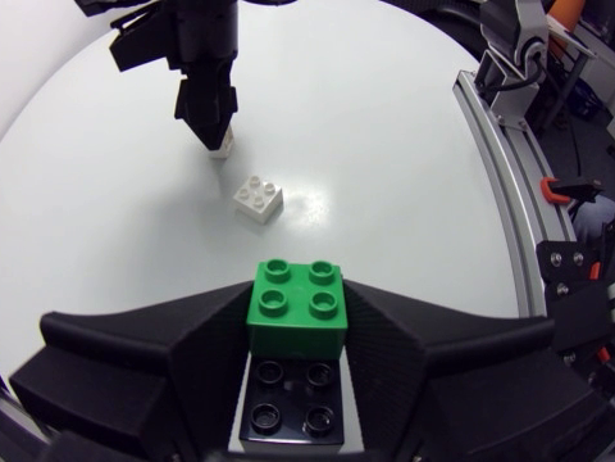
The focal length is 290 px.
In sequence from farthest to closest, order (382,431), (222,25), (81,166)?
(81,166) → (222,25) → (382,431)

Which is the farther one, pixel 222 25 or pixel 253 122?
pixel 253 122

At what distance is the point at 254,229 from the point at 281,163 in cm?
7.7

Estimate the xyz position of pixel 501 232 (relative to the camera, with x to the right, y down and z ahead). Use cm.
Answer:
(20.1, 0.6, 25.3)

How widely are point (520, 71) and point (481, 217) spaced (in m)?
0.178

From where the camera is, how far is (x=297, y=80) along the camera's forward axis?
354mm

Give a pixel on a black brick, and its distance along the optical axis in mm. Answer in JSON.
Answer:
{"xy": [294, 398], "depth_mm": 82}

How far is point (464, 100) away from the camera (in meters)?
0.330

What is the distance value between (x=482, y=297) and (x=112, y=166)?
16.35 inches

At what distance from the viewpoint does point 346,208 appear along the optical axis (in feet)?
0.861

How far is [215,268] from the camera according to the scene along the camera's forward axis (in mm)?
233

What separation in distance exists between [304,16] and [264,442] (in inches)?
25.05

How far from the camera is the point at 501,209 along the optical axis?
0.259m

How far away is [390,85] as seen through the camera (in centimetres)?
35.6

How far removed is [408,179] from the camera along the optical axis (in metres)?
0.280

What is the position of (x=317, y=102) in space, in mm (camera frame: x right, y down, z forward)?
(13, -157, 332)

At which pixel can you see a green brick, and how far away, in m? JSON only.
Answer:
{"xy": [297, 306], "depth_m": 0.089}

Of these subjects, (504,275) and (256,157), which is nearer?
(504,275)

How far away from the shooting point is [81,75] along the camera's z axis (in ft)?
1.314
